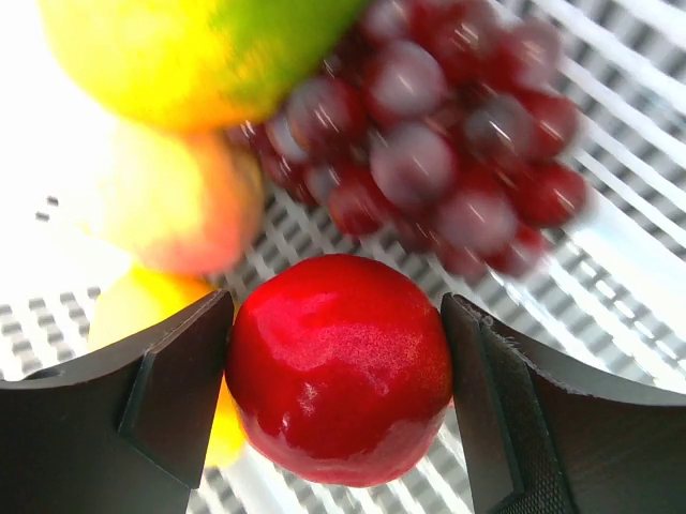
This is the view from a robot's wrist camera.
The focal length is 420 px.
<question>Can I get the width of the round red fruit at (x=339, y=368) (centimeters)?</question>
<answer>6.2 cm</answer>
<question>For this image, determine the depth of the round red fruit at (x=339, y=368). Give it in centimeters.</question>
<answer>Roughly 9.9 cm from the viewpoint.</answer>
